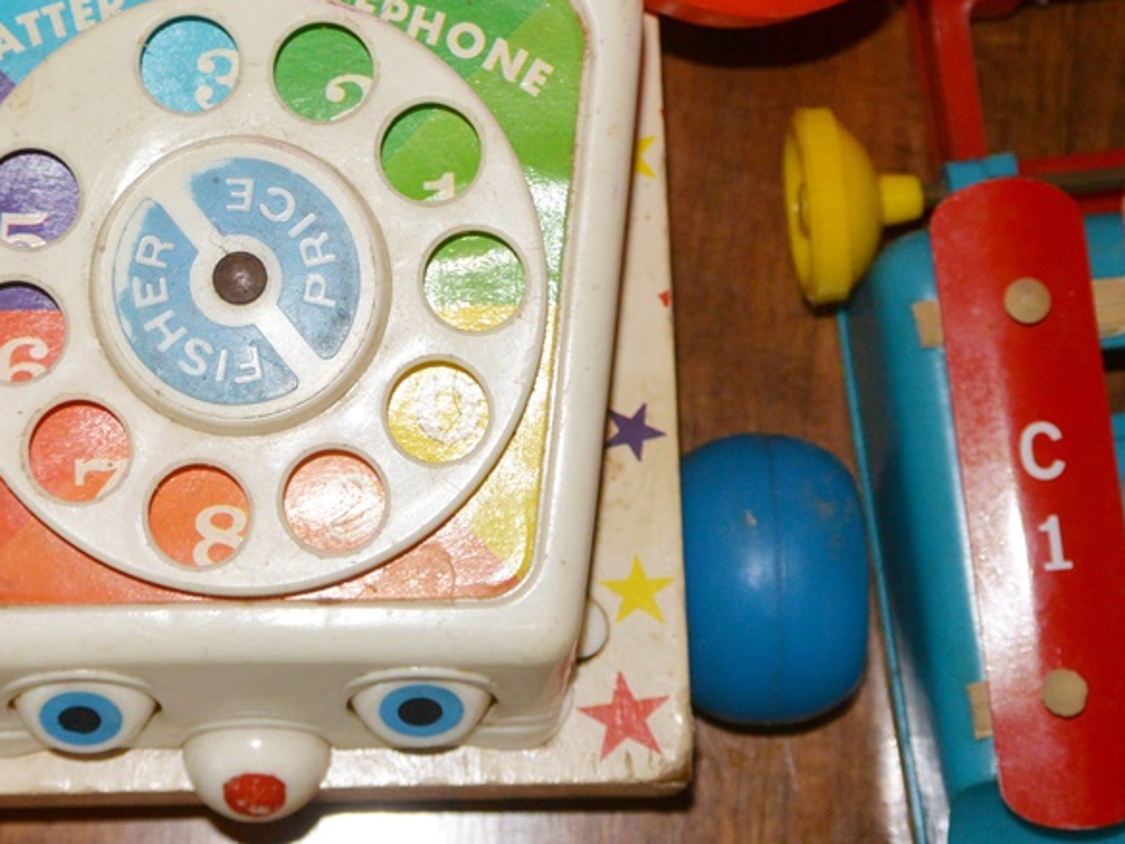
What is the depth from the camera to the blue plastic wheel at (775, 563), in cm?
37.9
